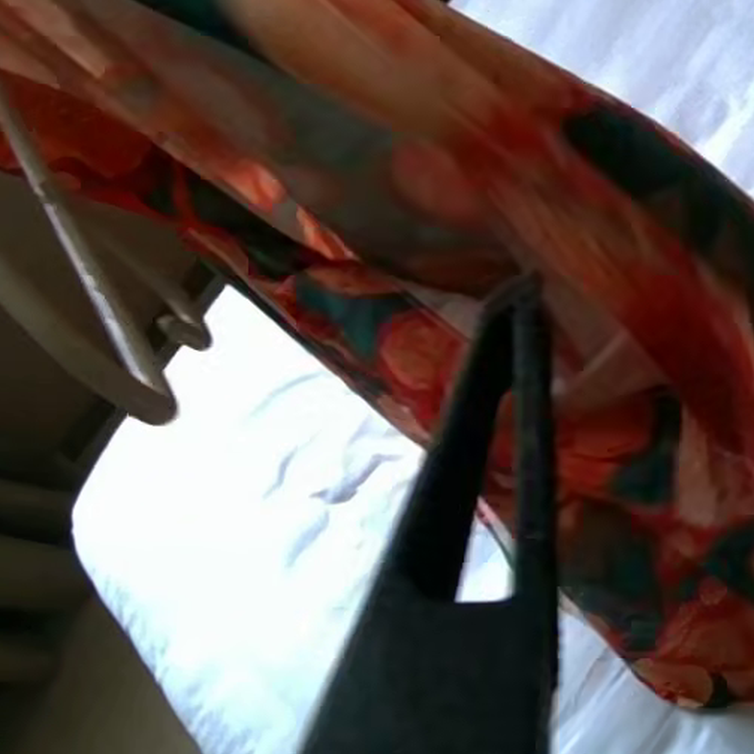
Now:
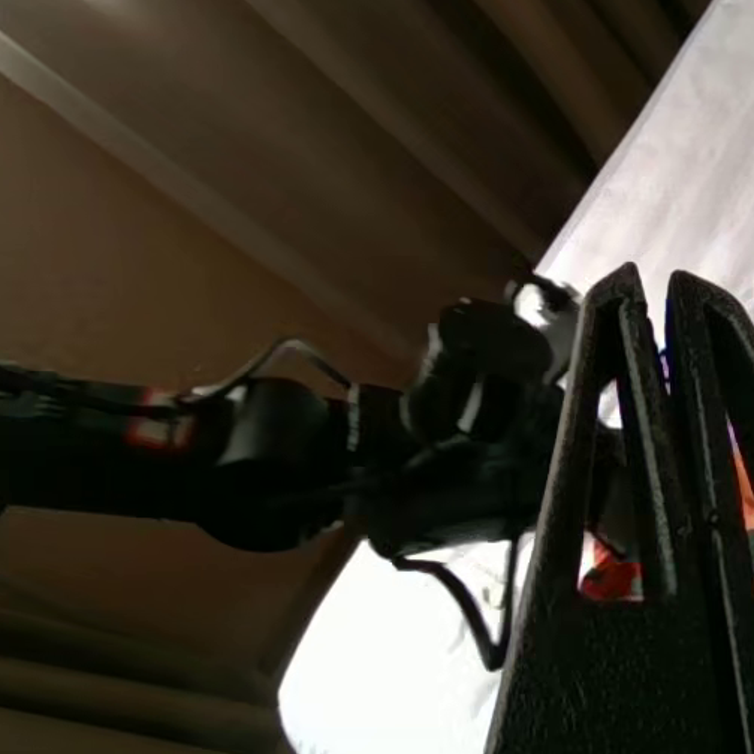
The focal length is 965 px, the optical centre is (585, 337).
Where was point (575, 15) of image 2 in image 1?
out of view
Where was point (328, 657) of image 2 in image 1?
[129, 482]
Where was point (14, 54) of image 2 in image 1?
out of view
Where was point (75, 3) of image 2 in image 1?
out of view
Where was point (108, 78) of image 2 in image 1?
out of view
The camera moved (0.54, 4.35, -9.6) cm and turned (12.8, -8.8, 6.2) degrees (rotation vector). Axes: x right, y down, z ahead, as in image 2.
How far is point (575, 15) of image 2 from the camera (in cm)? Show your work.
Match in image 1: out of view, so can't triangulate
Estimated depth ≈ 171.8 cm
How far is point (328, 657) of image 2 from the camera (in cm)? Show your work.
Match in image 1: (129, 482)
Lens distortion: small
Corrected for the turn = (129, 482) rotated by (-12.8, 8.8, -6.2) degrees = (306, 741)
Disparity in y = 741 - 657 = 84 px
Pixels from centre = 741 - 337 = 404 px
Depth = (focal length * move down - pixels from centre * move ahead) / disparity = (965 * 4.35 - 404 * (-9.6)) / 84 = (4197.75 - (-3878.4)) / 84 = 8076.15 / 84 = 96.1 cm
